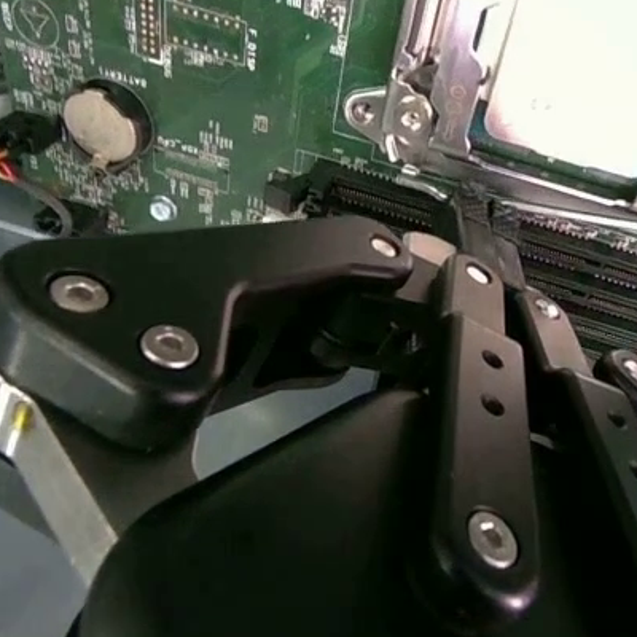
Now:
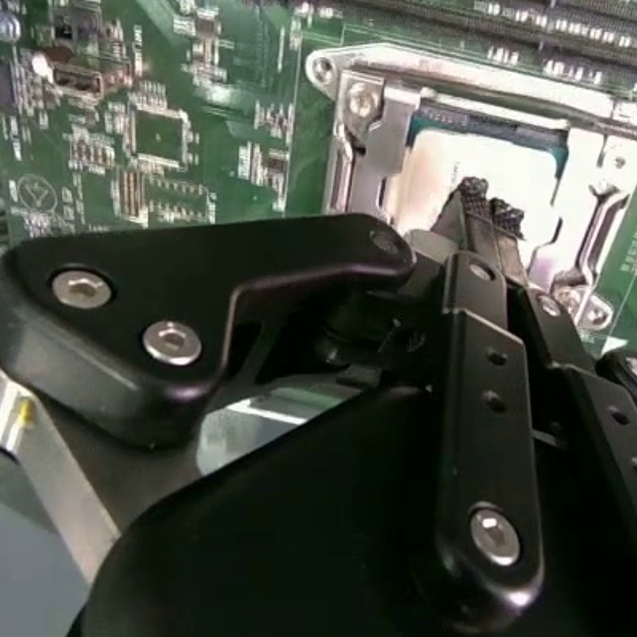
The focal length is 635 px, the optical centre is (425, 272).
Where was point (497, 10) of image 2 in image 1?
out of view
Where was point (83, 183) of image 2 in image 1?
[91, 8]
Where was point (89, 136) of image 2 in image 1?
out of view
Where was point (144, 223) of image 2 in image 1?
[166, 66]
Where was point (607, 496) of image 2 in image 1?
on the gripper
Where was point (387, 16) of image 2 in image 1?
out of view
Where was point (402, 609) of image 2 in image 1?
on the gripper
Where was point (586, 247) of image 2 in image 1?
out of view
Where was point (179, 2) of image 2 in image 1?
out of view
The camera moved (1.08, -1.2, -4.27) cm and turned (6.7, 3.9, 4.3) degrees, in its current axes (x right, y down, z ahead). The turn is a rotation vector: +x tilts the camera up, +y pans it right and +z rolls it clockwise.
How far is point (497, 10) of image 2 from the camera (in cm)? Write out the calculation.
Same point in image 1: out of view, so can't triangulate
Depth by eye ≈ 15.4 cm
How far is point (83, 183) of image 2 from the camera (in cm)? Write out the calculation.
Same point in image 1: (91, 8)
Lens distortion: small
Corrected for the turn = (91, 8) rotated by (-6.7, -3.9, -4.3) degrees = (32, 110)
Parallax in y = 110 − 183 = -73 px
Pixels from centre = 110 − 272 = -162 px
Depth = (focal length × move down − pixels from centre × move ahead) / parallax = (635 × (-1.2) − (-162) × (-4.27)) / (-73) = (-762 − 691.74) / (-73) = -1453.74 / (-73) = 19.9 cm
